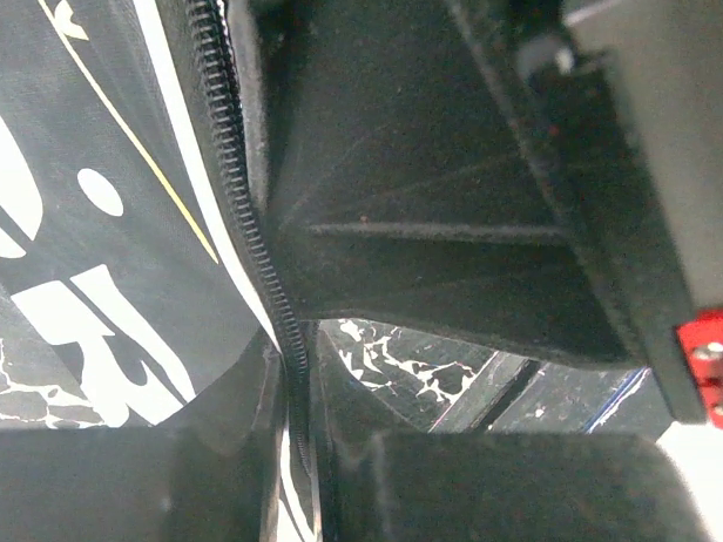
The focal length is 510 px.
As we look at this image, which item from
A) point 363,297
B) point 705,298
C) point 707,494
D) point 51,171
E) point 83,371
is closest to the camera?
point 705,298

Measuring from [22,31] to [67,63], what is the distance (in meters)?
0.021

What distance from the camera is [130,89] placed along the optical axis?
0.226 metres

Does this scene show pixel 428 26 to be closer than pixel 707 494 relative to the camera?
Yes

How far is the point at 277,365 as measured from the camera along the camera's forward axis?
107 mm

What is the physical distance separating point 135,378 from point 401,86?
245mm

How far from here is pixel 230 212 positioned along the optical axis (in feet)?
0.289

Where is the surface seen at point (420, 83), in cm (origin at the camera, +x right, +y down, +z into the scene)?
(0.7, -2.3, 6.3)

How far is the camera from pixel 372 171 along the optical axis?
75 millimetres

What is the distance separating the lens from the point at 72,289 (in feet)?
0.783

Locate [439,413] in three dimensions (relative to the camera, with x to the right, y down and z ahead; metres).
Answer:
(0.048, 0.090, 0.329)

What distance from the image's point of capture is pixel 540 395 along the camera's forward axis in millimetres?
353

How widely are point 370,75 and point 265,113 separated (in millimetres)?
18

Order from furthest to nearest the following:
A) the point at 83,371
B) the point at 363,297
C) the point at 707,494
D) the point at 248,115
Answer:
1. the point at 707,494
2. the point at 83,371
3. the point at 363,297
4. the point at 248,115

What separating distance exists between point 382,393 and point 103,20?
0.246 m

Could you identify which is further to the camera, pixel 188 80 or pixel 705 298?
pixel 188 80

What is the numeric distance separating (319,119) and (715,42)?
49mm

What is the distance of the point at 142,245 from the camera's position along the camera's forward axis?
244 millimetres

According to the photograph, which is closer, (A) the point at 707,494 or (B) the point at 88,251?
(B) the point at 88,251

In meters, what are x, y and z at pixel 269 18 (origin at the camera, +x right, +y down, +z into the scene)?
(-0.011, -0.031, 0.062)

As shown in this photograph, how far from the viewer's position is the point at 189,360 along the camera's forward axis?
26.6 centimetres

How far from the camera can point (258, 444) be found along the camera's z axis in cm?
6.4

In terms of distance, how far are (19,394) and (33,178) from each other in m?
0.114
